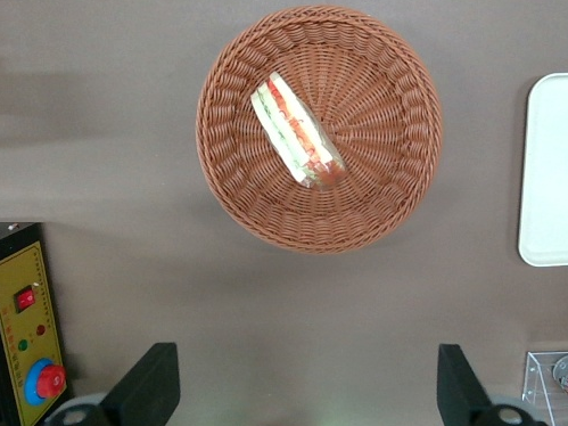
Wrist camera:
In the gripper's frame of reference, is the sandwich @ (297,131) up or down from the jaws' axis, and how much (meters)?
up: 0.082 m
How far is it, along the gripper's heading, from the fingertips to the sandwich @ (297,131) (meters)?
0.333 m
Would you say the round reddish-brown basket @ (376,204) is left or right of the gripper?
right
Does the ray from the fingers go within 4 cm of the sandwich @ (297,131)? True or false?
false
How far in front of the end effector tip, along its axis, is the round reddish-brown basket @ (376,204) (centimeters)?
42.0 cm
